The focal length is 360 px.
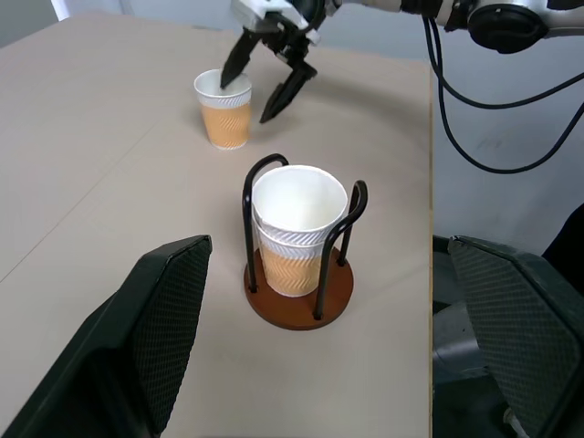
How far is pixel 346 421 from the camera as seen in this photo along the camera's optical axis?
0.878 feet

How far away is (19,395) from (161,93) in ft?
1.475

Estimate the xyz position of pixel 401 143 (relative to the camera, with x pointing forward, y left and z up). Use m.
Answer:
(0.494, -0.151, 0.107)

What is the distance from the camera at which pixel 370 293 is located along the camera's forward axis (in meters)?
0.341

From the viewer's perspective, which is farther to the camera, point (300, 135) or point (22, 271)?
point (300, 135)

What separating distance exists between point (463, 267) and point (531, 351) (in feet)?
0.104

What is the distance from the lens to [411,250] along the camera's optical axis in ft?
1.233

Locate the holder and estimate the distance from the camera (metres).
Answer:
(297, 314), 0.313 metres

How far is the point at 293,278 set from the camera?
11.57 inches

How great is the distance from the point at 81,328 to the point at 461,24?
0.420m

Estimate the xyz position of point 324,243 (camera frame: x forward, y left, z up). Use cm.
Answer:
(24.8, -2.2, -1.5)

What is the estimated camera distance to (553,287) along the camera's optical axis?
0.224 ft

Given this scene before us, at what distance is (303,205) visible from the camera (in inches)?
11.80

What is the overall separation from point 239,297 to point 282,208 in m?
0.098

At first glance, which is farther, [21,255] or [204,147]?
[204,147]

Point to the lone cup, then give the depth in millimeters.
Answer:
(224, 109), 429 millimeters

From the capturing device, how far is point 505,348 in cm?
7.8

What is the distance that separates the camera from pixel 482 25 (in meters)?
0.336

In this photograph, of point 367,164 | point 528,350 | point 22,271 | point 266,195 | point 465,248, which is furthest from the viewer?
point 367,164
